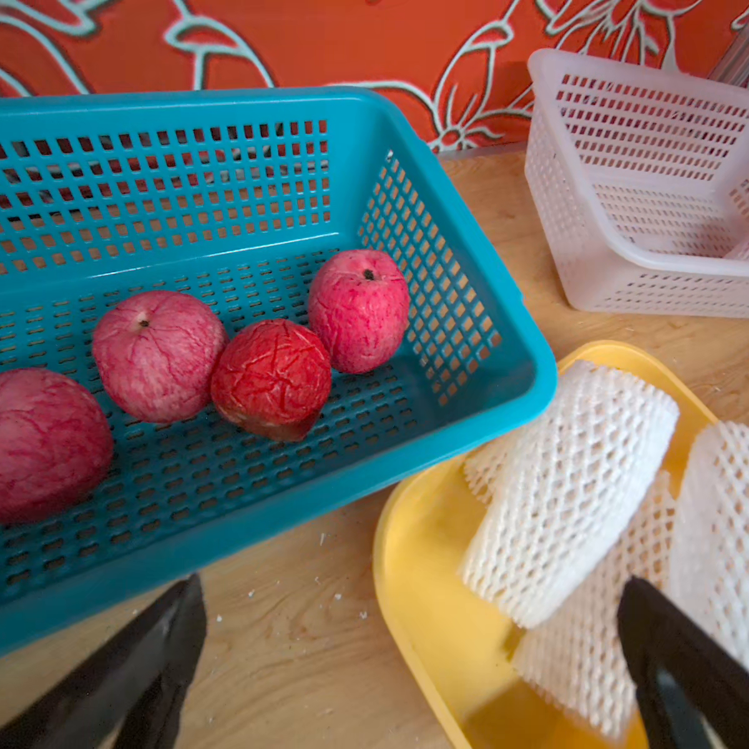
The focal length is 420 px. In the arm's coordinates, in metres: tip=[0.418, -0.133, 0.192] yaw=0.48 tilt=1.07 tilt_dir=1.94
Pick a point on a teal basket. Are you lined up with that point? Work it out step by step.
Teal basket: pixel (131, 181)
Where the gripper would land if lowered vertically: (351, 636)
Error right in the image ≈ -0.168 m
Error up in the image ≈ 0.233 m
Image right, in the arm's axes = (cos(yaw), sin(yaw)) = (cos(0.48), sin(0.48)) = (0.887, 0.462)
Image up, in the arm's axes = (-sin(yaw), cos(yaw)) = (-0.462, 0.887)
Move = error right × image right + error up × image up = -0.168 × (0.887, 0.462) + 0.233 × (-0.462, 0.887) = (-0.257, 0.129) m
New position = tip + move = (0.418, -0.133) + (-0.257, 0.129) = (0.161, -0.004) m
Length of the move = √((-0.257)² + 0.129²) = 0.288 m
Lined up (within 0.02 m)? 0.288 ≥ 0.02, so no
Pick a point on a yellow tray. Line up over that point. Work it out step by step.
Yellow tray: pixel (428, 571)
Where the gripper would land if lowered vertically: (351, 636)
Error right in the image ≈ 0.044 m
Error up in the image ≈ 0.032 m
Image right, in the arm's axes = (cos(yaw), sin(yaw)) = (cos(0.48), sin(0.48)) = (0.887, 0.462)
Image up, in the arm's axes = (-sin(yaw), cos(yaw)) = (-0.462, 0.887)
Move = error right × image right + error up × image up = 0.044 × (0.887, 0.462) + 0.032 × (-0.462, 0.887) = (0.024, 0.049) m
New position = tip + move = (0.418, -0.133) + (0.024, 0.049) = (0.442, -0.084) m
Length of the move = √(0.024² + 0.049²) = 0.055 m
Lined up to begin with (within 0.02 m)? 0.055 ≥ 0.02, so no
